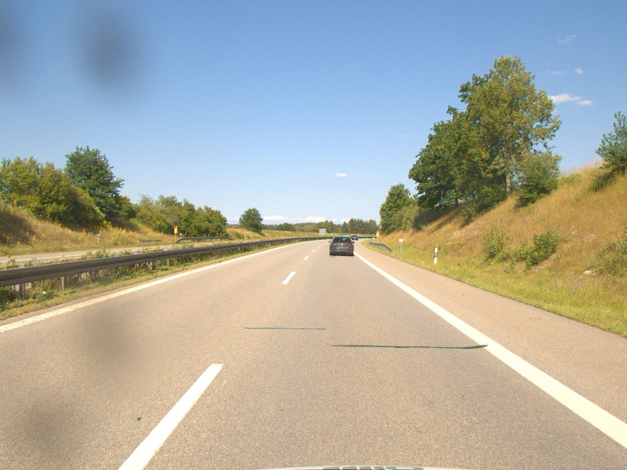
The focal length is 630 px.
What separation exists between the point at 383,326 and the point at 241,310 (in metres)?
3.10

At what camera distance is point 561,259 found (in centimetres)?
2499

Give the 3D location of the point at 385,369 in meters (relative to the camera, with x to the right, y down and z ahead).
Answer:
(0.82, 1.46, 7.17)

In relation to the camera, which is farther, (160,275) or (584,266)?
(584,266)

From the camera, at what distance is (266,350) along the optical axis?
825 centimetres

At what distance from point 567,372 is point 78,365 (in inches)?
216

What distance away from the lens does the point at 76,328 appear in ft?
32.0

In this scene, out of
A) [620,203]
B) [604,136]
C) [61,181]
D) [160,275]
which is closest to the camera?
[160,275]

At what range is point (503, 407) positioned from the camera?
565 cm

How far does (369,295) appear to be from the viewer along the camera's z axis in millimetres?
15638

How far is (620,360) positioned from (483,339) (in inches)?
80.2

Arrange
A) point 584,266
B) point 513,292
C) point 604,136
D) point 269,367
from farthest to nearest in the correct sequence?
point 604,136
point 584,266
point 513,292
point 269,367

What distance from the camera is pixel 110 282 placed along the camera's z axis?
17.0 metres

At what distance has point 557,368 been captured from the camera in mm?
7262

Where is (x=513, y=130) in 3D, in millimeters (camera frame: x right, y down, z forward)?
(15866, -7894, 49612)

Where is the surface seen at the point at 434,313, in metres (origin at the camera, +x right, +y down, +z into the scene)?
(2.36, 1.48, 12.35)

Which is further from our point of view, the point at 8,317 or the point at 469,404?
the point at 8,317

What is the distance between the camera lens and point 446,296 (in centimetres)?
1595

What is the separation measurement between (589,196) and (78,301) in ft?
89.1

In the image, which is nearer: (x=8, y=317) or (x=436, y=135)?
(x=8, y=317)

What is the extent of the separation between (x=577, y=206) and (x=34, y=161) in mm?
47484

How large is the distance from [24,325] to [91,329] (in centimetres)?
114

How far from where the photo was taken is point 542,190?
42.0 m
